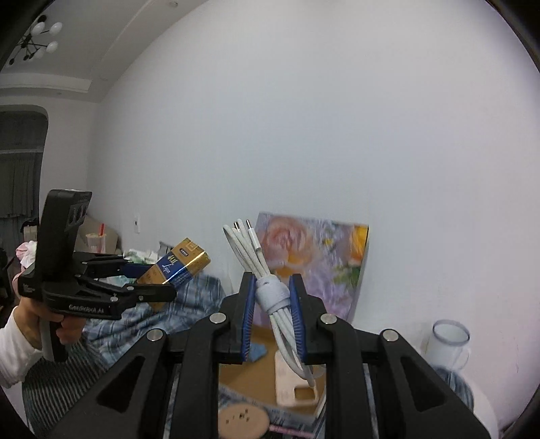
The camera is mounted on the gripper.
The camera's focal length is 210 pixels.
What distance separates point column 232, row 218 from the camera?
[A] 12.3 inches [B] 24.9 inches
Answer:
[B]
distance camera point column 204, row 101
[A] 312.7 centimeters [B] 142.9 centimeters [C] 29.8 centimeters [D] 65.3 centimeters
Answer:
[D]
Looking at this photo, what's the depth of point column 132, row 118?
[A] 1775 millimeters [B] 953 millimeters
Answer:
[B]
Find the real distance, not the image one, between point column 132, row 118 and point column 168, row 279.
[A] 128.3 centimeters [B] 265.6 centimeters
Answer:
[A]
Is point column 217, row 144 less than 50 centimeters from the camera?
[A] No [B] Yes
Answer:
[A]
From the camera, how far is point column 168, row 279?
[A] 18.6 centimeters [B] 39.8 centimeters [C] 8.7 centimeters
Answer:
[A]
